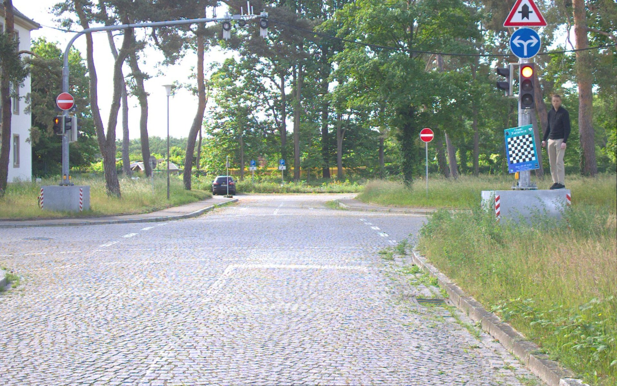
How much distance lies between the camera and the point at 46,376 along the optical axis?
829 centimetres

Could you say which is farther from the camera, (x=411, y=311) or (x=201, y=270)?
(x=201, y=270)

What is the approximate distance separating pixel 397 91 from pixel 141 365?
4267 cm

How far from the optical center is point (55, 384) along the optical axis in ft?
26.2

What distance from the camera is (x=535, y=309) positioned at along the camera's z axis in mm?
10974

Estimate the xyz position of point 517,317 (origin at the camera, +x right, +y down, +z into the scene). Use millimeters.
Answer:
(2106, 1273, 10977)

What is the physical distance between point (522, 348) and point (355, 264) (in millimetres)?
8633

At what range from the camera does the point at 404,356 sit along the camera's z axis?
371 inches

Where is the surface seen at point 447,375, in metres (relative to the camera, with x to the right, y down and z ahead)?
(1.11, 1.45, 8.63)

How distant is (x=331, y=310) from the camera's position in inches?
478

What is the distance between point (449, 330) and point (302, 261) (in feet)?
24.5

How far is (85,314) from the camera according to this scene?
11884 millimetres

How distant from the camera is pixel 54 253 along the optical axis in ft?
71.5

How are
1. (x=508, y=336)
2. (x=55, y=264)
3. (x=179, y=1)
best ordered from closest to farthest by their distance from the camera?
(x=508, y=336) < (x=55, y=264) < (x=179, y=1)

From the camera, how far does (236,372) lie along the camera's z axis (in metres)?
8.56

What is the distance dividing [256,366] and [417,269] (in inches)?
376

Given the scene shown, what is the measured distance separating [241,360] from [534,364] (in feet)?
8.04

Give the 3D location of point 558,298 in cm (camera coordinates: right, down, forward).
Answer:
(255, 109, 1111)

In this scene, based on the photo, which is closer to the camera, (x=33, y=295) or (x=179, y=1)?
(x=33, y=295)

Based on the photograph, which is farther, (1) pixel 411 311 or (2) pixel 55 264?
(2) pixel 55 264

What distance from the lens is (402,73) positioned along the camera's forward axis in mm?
48156

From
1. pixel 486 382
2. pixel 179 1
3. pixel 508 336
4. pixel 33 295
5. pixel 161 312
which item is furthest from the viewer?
pixel 179 1

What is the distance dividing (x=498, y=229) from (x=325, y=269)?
279 centimetres
